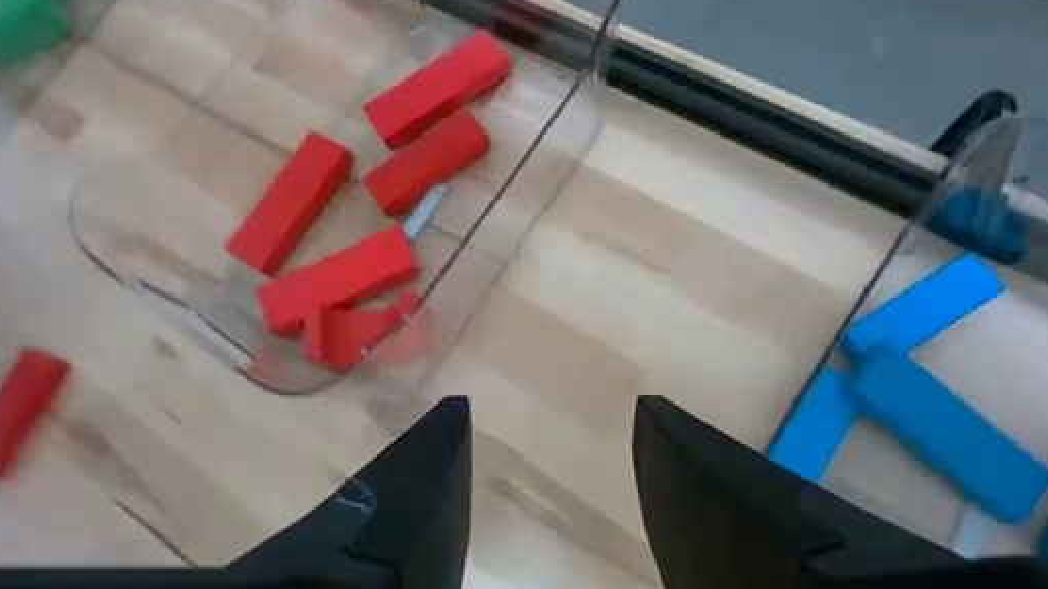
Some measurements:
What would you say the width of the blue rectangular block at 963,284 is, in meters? From the image, the width of the blue rectangular block at 963,284 is estimated at 0.025 meters.
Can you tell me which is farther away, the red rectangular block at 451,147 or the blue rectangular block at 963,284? Of the red rectangular block at 451,147 and the blue rectangular block at 963,284, the more remote from the camera is the red rectangular block.
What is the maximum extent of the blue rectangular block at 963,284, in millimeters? End to end, the blue rectangular block at 963,284 spans about 79 millimeters.
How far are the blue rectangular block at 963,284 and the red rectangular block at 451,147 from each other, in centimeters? The estimated distance from the red rectangular block at 451,147 to the blue rectangular block at 963,284 is 27.3 centimeters.
